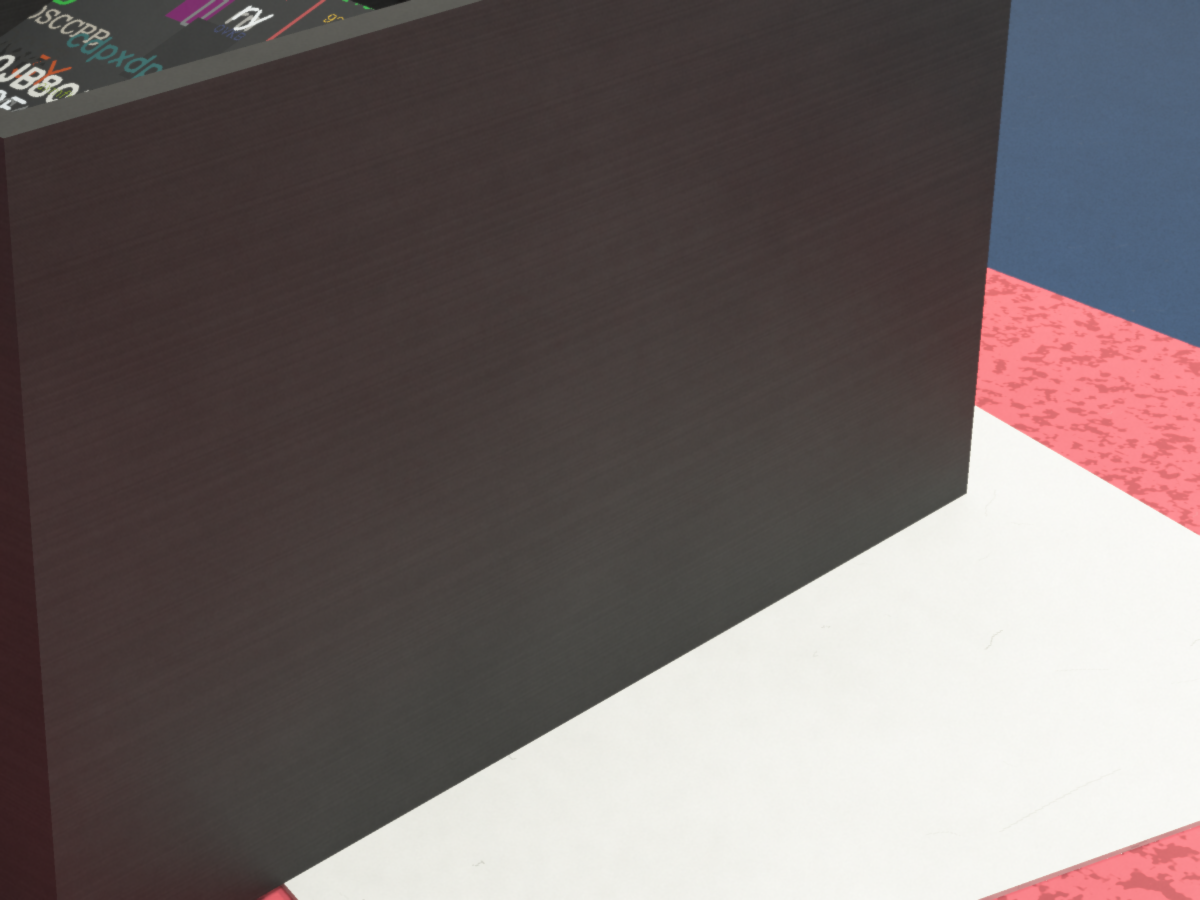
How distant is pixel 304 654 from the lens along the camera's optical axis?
539 millimetres

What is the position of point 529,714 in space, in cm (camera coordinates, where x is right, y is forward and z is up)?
(-1.5, 60.3, -5.7)

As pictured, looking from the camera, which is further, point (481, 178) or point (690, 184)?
point (690, 184)

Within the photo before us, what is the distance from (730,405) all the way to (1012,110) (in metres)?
3.041

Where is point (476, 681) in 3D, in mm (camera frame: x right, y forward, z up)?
(-26, 584, -49)

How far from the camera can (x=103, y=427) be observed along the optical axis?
480 mm

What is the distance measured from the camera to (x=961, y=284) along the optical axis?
0.690 metres

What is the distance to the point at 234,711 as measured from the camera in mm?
528

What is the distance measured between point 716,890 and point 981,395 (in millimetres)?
265

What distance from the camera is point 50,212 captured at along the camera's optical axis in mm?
456

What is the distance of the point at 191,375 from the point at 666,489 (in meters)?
0.154

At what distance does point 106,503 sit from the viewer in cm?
48.6

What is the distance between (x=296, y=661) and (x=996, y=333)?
34.7cm

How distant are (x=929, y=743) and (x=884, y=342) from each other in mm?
109

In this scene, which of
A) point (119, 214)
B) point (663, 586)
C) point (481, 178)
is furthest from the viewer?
point (663, 586)

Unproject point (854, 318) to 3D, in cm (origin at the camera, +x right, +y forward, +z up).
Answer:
(6.0, 65.7, 3.1)

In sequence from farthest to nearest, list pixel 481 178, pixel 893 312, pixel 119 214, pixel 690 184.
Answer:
pixel 893 312 → pixel 690 184 → pixel 481 178 → pixel 119 214

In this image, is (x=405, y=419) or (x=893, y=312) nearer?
(x=405, y=419)

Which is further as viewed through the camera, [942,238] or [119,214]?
[942,238]

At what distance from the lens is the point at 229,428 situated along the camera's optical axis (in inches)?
19.84

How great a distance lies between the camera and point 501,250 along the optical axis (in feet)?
1.799

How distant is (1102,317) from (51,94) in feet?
1.175

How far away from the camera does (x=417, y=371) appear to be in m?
0.540
